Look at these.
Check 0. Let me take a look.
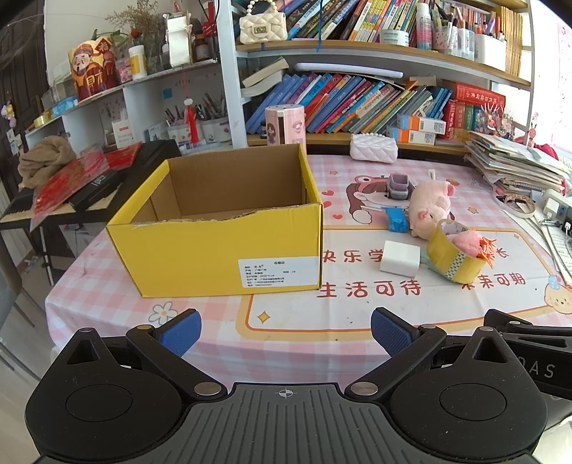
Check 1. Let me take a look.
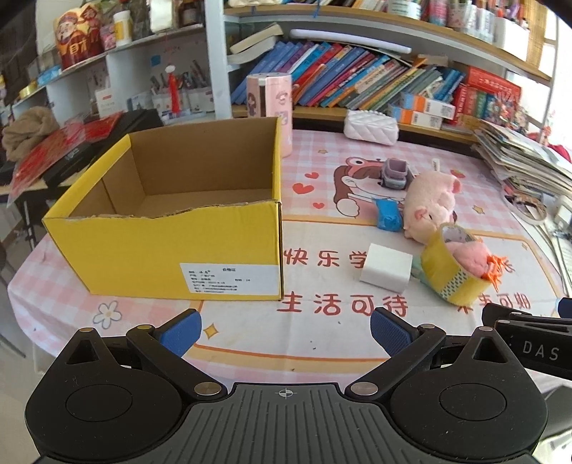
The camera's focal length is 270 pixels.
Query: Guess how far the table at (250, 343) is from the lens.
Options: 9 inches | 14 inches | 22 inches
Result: 9 inches
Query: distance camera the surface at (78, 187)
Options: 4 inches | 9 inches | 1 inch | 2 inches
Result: 9 inches
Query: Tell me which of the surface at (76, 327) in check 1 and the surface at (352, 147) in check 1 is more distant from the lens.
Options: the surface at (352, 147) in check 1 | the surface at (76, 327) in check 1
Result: the surface at (352, 147) in check 1
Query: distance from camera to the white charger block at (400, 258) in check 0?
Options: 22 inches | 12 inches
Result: 12 inches
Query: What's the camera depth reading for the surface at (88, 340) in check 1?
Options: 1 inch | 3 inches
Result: 3 inches
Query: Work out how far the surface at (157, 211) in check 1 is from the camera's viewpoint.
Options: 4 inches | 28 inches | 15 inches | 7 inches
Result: 15 inches
